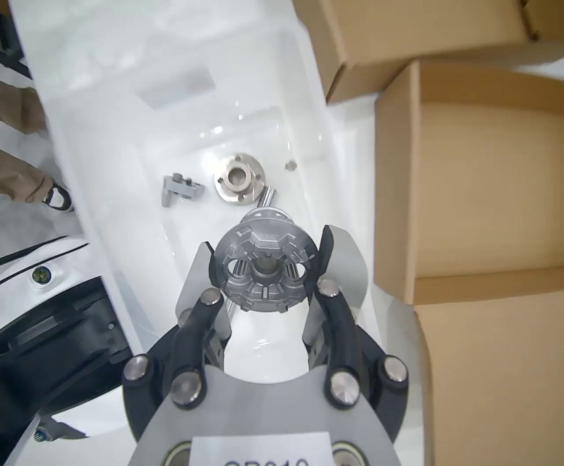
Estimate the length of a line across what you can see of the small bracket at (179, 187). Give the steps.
Real size ≈ 4.0 cm
Edges: (161, 193), (196, 183)
Size in the image = √((196 - 161)² + (193 - 183)²) = 36 px
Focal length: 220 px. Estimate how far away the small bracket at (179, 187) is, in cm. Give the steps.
Distance from the camera = focal length × real size / size in the image = 220 × 4.0 / 36 = 24.4 cm
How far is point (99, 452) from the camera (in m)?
0.62
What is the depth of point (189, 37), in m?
0.23
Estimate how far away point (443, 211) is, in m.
0.25
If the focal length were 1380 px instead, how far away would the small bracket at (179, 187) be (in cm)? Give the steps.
Distance from the camera = focal length × real size / size in the image = 1380 × 4.0 / 36 = 153.3 cm
